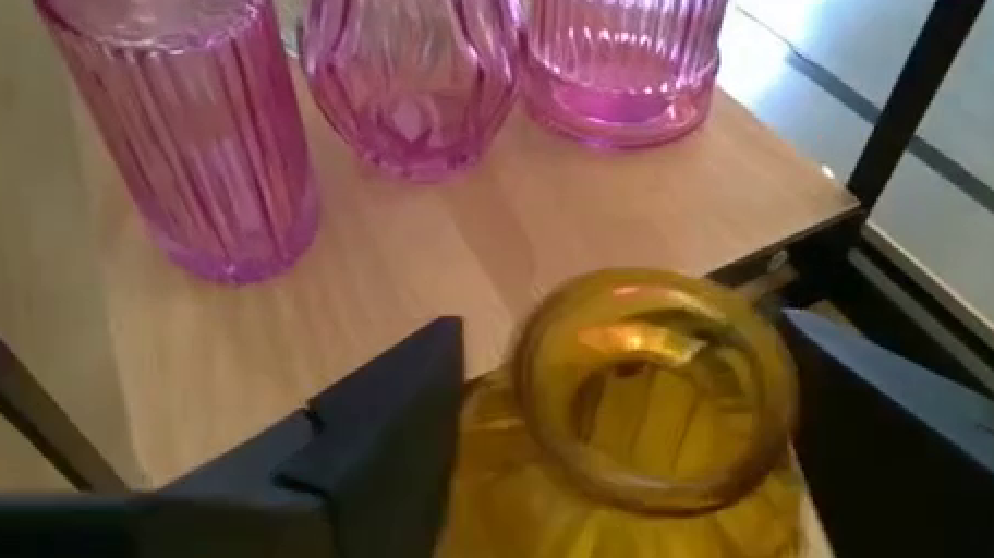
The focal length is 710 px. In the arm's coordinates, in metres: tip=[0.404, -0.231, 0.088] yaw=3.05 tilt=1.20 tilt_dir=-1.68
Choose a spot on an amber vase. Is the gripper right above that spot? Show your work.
Amber vase: pixel (613, 465)
Spot straight below the gripper: (624, 342)
Offset right in the picture ≈ -0.003 m
Offset up in the picture ≈ -0.022 m
Picture right, in the arm's axes = (cos(yaw), sin(yaw)) = (cos(3.05), sin(3.05)) = (-0.996, 0.091)
Picture up, in the arm's axes = (-sin(yaw), cos(yaw)) = (-0.091, -0.996)
Move = offset right × picture right + offset up × picture up = -0.003 × (-0.996, 0.091) + (-0.022) × (-0.091, -0.996) = (0.005, 0.022) m
New position = tip + move = (0.404, -0.231) + (0.005, 0.022) = (0.409, -0.209) m
Length of the move = √(0.005² + 0.022²) = 0.023 m
Lined up (within 0.02 m)? 0.023 ≥ 0.02, so no
